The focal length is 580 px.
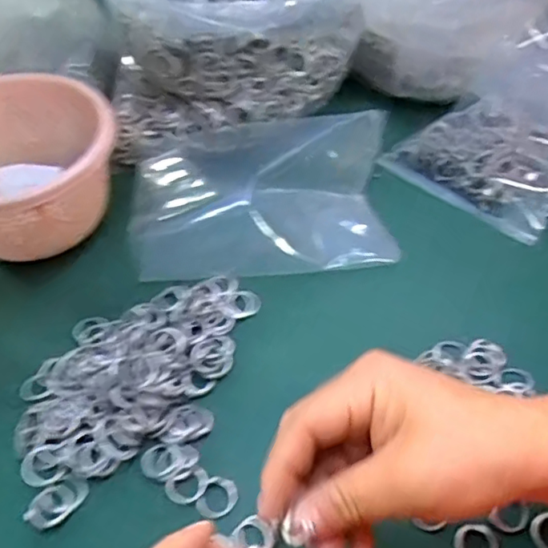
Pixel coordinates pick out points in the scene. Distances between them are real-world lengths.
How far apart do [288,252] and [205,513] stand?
186mm

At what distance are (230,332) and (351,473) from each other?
0.177 m

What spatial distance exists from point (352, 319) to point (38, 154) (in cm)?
30.1

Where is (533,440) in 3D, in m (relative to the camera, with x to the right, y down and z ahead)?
(0.102, 0.065, 0.229)

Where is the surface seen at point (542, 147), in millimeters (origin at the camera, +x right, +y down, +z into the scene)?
(215, -102, 467)

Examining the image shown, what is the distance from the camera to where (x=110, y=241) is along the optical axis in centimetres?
44.2

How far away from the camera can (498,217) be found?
0.466 metres

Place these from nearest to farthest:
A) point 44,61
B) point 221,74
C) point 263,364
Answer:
point 263,364 < point 221,74 < point 44,61

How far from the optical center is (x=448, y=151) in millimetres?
485

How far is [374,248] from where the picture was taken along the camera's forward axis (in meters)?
0.437

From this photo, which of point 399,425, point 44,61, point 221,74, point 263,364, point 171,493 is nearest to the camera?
point 399,425

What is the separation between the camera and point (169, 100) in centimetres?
46.6

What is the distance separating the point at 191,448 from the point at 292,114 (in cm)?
26.9

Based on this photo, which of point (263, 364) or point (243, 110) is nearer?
point (263, 364)

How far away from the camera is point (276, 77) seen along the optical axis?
445 mm

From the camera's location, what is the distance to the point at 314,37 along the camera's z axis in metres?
0.454

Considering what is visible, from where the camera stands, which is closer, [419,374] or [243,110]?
[419,374]

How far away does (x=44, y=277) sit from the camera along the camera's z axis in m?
0.433

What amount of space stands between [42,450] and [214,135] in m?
0.267

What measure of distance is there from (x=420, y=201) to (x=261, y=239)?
14.7cm

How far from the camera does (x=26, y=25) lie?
477 mm

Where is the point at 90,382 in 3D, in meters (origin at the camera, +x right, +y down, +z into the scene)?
(-0.114, 0.068, 0.363)

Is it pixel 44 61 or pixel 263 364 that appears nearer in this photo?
pixel 263 364
